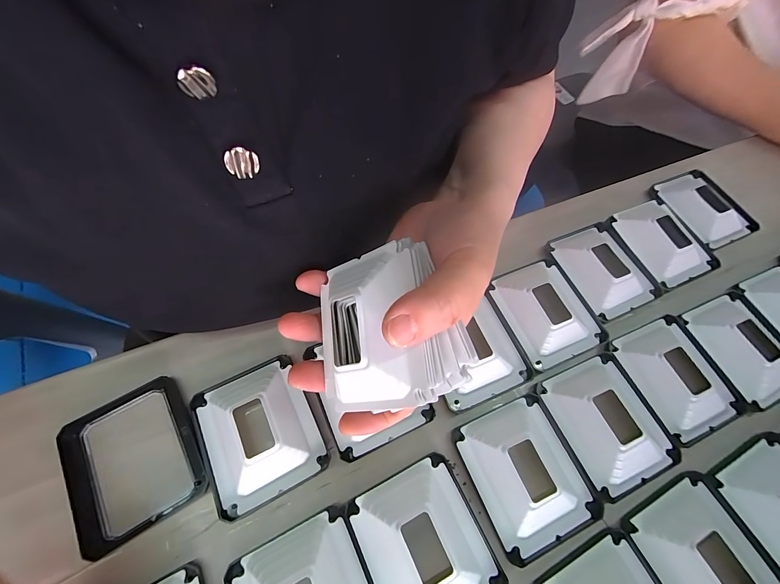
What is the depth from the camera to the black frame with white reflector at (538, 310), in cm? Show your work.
Edge pixels: (519, 269), (571, 357)
True size parallel to the image plane ≈ 7.8 cm
Size in pixels = √((571 - 519)² + (357 - 269)²) = 102 px
Focal length ≈ 330 px
Depth = focal length · true size / size in pixels = 330 · 7.8 / 102 = 25.2 cm
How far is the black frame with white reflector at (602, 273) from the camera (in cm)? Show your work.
Edge pixels: (574, 234), (631, 309)
True size parallel to the image plane ≈ 7.8 cm
Size in pixels = √((631 - 574)² + (309 - 234)²) = 94 px
Depth = focal length · true size / size in pixels = 330 · 7.8 / 94 = 27.4 cm
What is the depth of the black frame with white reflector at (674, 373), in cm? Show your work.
Edge pixels: (640, 328), (713, 427)
True size parallel to the image plane ≈ 9.0 cm
Size in pixels = √((713 - 640)² + (427 - 328)²) = 123 px
Depth = focal length · true size / size in pixels = 330 · 9.0 / 123 = 24.1 cm
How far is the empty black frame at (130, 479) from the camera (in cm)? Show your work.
Edge pixels: (69, 498), (195, 433)
True size parallel to the image plane ≈ 8.6 cm
Size in pixels = √((195 - 69)² + (498 - 433)²) = 142 px
Depth = focal length · true size / size in pixels = 330 · 8.6 / 142 = 20.0 cm
